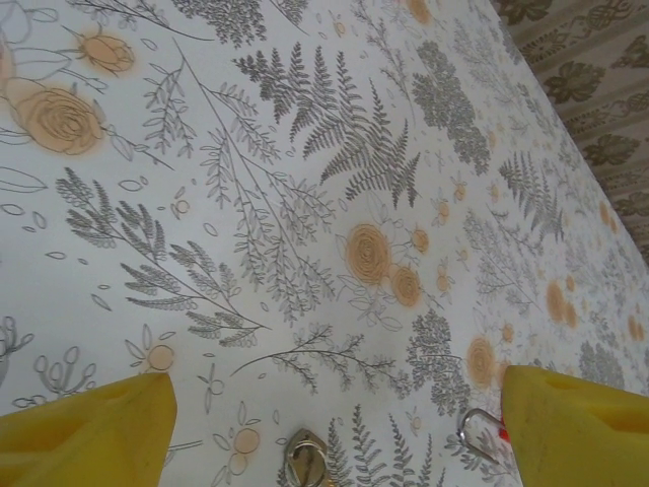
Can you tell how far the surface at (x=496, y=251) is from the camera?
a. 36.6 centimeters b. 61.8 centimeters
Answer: a. 36.6 centimeters
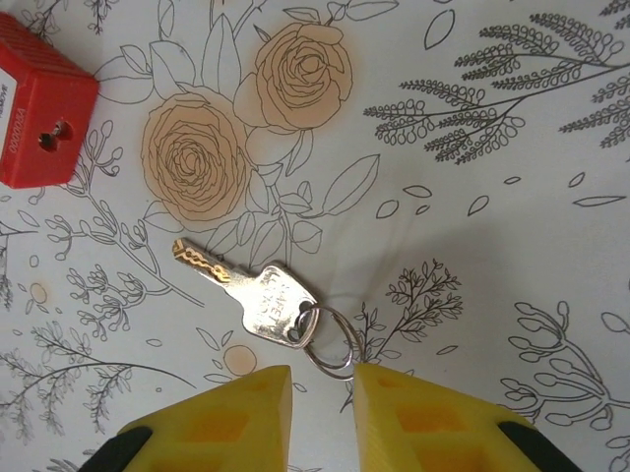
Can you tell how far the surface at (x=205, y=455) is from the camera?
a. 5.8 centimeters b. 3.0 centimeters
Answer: a. 5.8 centimeters
